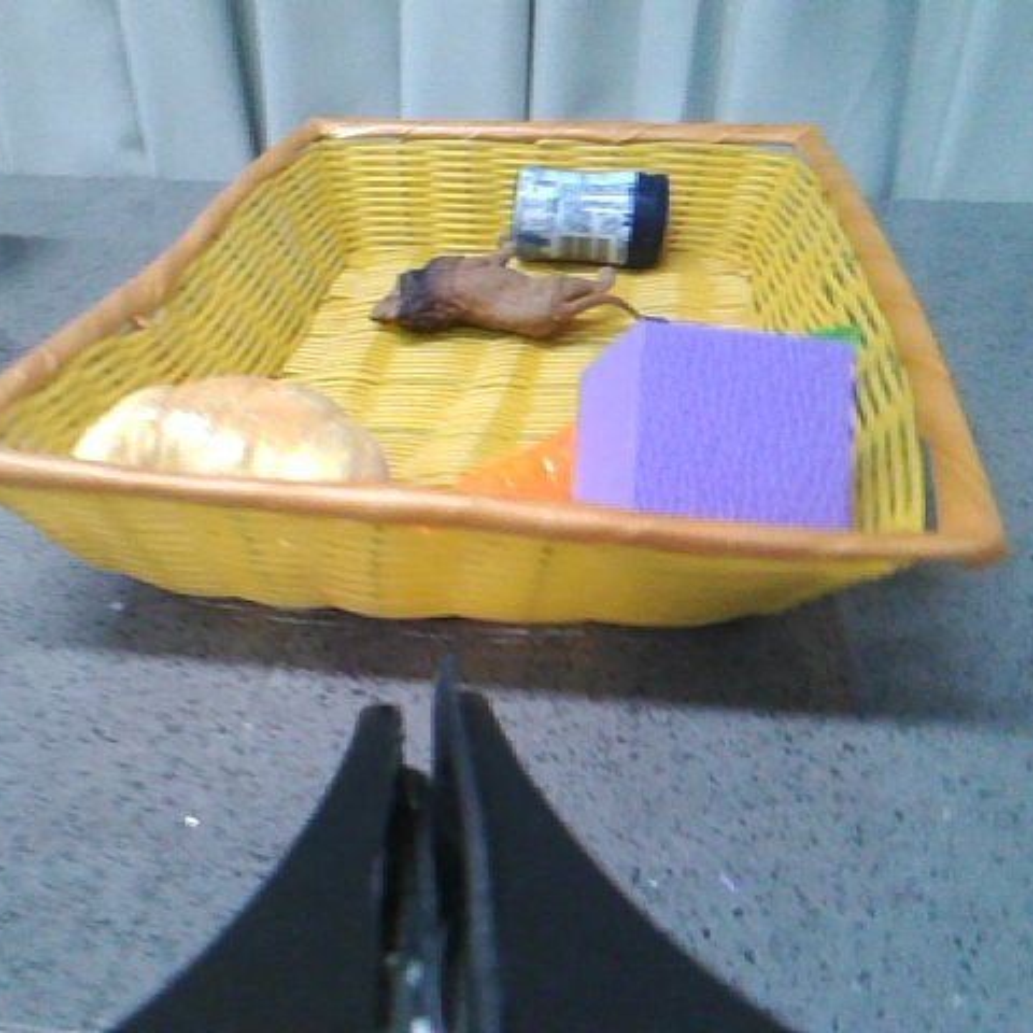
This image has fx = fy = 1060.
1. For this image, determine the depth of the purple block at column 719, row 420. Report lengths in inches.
11.2
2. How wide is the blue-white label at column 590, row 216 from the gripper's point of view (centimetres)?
6.0
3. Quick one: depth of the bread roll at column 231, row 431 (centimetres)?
32.6
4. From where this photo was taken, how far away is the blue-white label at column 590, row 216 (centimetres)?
53.9
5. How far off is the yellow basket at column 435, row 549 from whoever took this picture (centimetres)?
28.0
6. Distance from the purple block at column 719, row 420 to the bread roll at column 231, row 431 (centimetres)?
14.4
